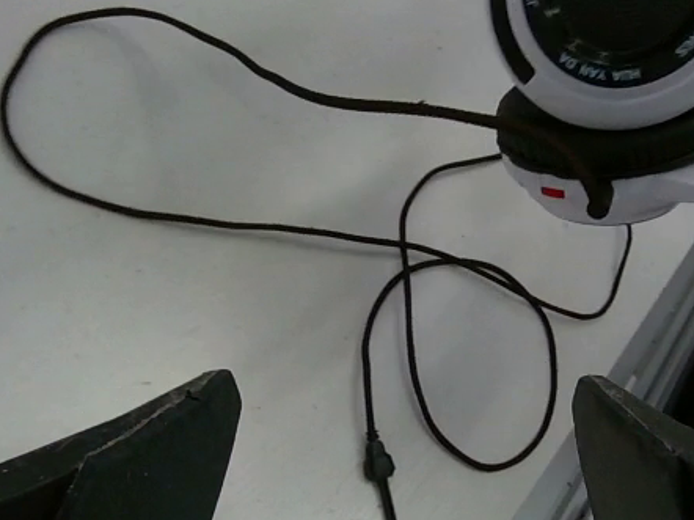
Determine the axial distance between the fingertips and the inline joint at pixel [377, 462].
75 millimeters

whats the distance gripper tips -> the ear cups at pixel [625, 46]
138 millimeters

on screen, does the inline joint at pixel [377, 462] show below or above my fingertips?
Below

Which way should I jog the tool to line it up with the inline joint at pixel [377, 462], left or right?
Left

